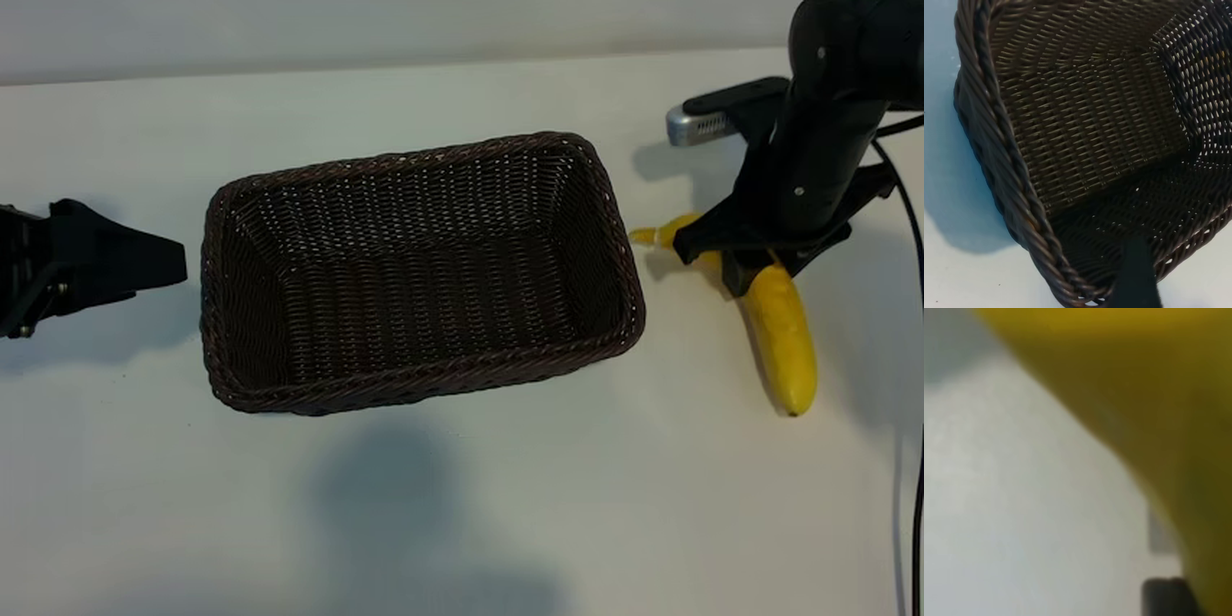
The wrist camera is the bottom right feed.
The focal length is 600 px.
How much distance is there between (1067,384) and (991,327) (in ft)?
0.054

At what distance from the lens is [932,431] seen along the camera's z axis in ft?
0.346

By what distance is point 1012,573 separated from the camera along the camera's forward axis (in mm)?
117

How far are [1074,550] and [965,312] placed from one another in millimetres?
49

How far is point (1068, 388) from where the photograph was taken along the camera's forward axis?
104mm

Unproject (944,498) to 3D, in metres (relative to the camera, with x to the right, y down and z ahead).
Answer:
(-0.025, 0.007, 0.110)

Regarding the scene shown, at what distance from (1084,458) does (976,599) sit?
0.036 metres

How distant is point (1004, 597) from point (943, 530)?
0.73 inches

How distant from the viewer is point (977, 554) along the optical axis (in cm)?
11.5

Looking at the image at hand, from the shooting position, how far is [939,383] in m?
0.102

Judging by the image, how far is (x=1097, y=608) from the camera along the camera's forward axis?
122 mm

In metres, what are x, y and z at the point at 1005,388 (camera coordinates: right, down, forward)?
(-0.013, -0.013, 0.104)

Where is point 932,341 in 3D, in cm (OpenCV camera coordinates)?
(-2.5, -2.1, 10.0)

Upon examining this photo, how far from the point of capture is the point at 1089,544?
0.116 m

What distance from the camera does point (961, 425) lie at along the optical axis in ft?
0.346

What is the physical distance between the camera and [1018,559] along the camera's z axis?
11.6 centimetres
